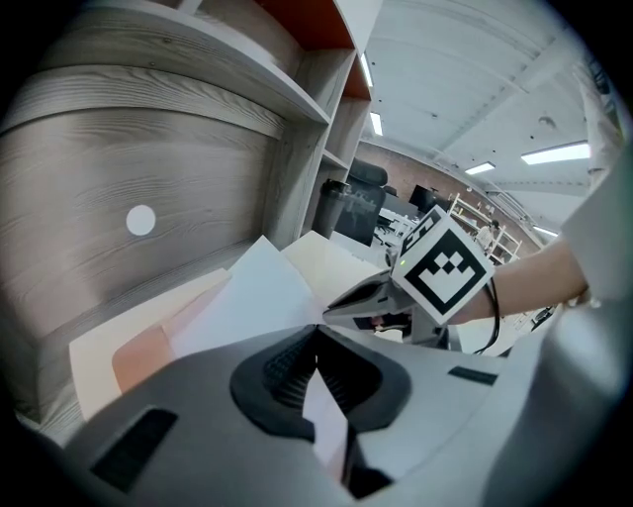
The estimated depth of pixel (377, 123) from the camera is 102.5 inches.
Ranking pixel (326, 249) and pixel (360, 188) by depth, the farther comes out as pixel (360, 188).
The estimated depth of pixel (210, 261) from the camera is 11.5 inches.
